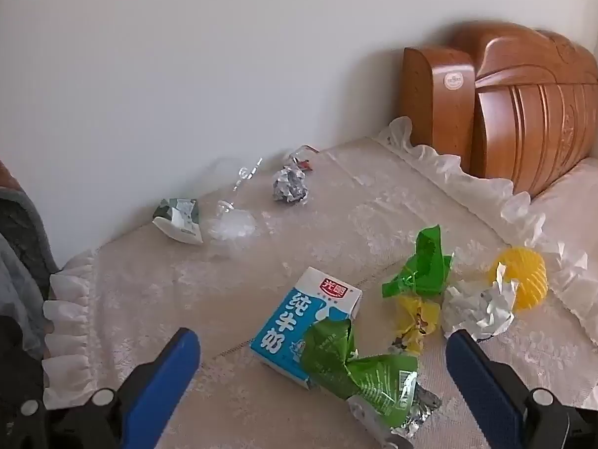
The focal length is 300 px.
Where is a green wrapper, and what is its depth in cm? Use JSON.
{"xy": [425, 274], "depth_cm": 31.2}
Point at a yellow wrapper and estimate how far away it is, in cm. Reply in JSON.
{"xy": [417, 317], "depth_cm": 27.8}
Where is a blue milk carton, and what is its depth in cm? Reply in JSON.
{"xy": [318, 296], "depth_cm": 29.2}
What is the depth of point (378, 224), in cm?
41.3
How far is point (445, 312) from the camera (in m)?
0.296
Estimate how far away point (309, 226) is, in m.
0.421
